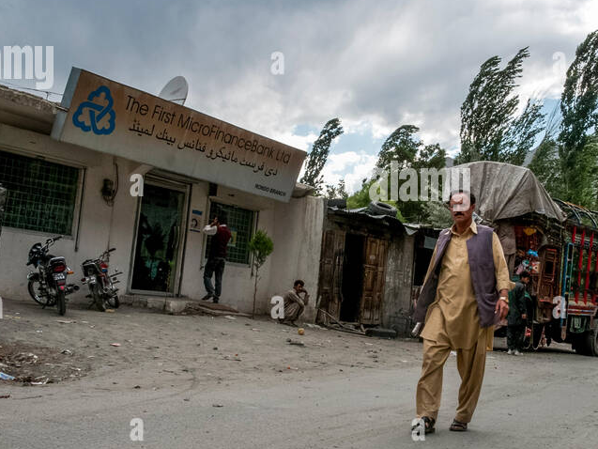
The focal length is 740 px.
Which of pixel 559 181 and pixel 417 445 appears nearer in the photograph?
pixel 417 445

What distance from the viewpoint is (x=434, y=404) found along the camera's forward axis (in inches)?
223

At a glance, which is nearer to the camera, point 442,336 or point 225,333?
point 442,336

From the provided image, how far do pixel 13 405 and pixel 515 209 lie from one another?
13777mm

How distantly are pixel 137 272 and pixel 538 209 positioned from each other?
9.41 m

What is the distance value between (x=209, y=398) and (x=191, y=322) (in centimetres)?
710

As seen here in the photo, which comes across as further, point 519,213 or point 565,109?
point 565,109

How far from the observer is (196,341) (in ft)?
40.3

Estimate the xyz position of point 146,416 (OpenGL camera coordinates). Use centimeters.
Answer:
(-117, -151, -607)

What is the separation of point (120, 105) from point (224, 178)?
321cm

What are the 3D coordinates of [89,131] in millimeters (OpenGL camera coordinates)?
(-3638, 1641, -13891)

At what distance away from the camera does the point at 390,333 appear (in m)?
19.1

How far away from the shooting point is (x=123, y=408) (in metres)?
6.46

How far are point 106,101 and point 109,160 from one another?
1.53m

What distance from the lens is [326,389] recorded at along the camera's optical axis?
8554 mm

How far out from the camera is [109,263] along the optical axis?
15.1 m

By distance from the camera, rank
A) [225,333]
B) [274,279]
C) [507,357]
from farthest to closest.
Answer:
[274,279] → [507,357] → [225,333]

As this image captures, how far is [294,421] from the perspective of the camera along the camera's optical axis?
6006mm

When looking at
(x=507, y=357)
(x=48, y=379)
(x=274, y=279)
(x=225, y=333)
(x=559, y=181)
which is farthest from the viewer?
(x=559, y=181)

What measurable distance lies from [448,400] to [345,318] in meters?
11.8

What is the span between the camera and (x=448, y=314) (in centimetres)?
593

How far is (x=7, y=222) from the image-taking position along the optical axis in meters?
13.6

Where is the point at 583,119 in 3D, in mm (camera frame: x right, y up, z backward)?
(15277, 5676, -37933)
